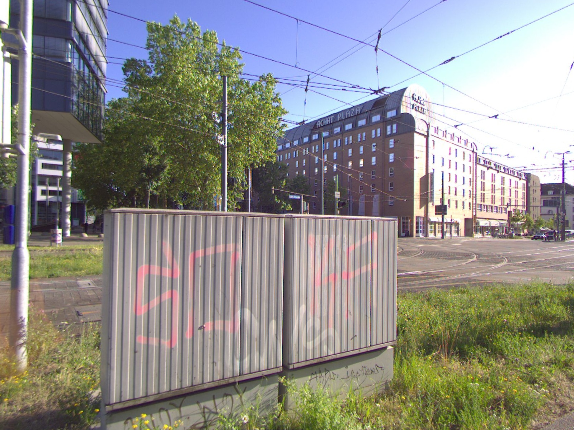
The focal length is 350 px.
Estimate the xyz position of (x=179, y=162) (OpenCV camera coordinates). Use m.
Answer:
(-11.25, -5.26, 36.66)

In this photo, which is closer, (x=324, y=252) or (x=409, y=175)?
(x=324, y=252)

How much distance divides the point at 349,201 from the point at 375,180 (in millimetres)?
6969

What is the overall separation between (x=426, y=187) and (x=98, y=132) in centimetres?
5903

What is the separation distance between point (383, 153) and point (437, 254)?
55.6 m

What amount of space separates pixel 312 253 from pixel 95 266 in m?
11.1

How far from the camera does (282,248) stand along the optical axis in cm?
256

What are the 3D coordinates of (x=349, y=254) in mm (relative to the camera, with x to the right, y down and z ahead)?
(503, 302, 2849)

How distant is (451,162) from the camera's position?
7983 centimetres

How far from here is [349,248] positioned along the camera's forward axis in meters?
2.87

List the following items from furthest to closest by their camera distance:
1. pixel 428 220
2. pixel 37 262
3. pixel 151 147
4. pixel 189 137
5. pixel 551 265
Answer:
pixel 428 220, pixel 189 137, pixel 151 147, pixel 551 265, pixel 37 262

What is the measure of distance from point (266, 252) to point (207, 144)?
30217 mm

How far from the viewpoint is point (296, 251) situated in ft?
8.45

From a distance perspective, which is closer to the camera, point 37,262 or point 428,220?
point 37,262

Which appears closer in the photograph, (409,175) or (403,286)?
(403,286)

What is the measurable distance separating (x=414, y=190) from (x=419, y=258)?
178 ft

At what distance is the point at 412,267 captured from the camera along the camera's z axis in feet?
46.0

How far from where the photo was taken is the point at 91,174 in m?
48.7

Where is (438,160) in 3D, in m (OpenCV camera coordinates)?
(31.54, -11.00, 75.21)

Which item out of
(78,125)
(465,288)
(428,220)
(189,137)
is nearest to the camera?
(465,288)

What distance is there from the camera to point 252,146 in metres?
37.2

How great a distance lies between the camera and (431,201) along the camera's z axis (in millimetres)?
73133

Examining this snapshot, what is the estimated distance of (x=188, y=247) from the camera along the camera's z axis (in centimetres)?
214
